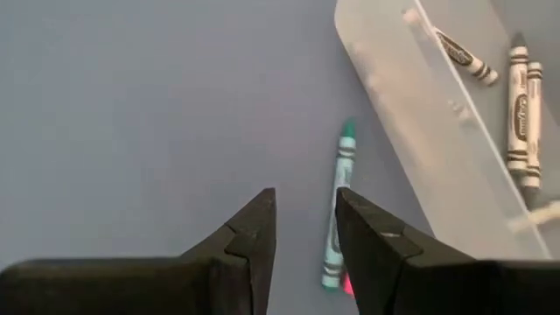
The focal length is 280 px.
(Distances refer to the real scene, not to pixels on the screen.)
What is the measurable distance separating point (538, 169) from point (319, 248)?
0.436ft

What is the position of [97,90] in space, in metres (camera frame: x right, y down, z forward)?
(-0.099, -0.036, 0.155)

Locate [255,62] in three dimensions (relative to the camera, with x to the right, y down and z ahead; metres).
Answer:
(-0.014, -0.054, 0.166)

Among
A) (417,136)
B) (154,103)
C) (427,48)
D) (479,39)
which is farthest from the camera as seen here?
(479,39)

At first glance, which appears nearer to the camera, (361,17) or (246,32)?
(361,17)

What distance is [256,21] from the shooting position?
0.171 m

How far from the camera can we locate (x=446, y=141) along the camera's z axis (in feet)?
0.377

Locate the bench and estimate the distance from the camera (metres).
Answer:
[132, 115], 0.154 metres

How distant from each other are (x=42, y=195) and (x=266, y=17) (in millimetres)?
156

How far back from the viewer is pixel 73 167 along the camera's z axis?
0.147 metres

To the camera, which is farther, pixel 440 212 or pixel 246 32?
pixel 246 32

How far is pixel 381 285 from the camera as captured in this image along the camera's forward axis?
70 millimetres

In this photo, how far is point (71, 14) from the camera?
161mm

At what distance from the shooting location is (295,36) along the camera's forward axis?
0.172 m

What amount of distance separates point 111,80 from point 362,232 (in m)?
0.152

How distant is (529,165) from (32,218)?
0.878ft

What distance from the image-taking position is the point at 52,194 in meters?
0.144

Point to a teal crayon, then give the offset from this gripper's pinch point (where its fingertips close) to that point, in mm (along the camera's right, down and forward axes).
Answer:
(345, 167), offset (25, -12, 46)

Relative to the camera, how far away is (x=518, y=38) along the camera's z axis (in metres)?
0.179
